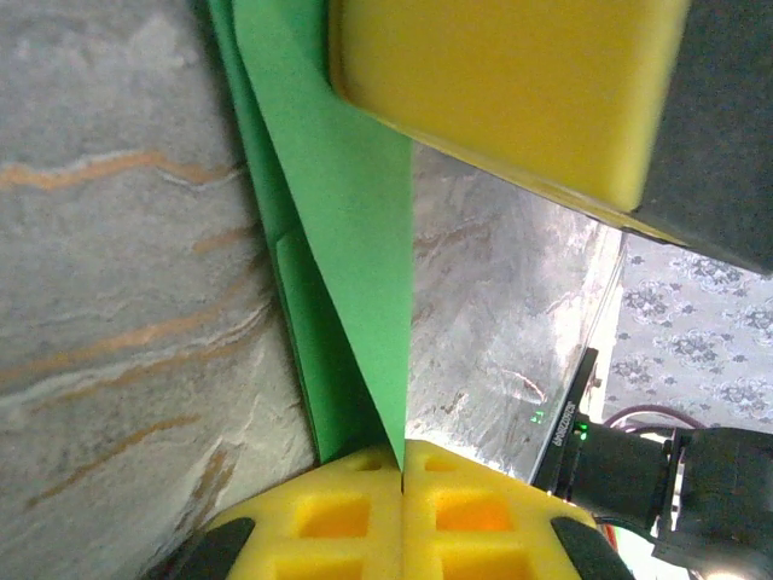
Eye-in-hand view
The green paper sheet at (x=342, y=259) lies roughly 1.8 in from the fingertips.
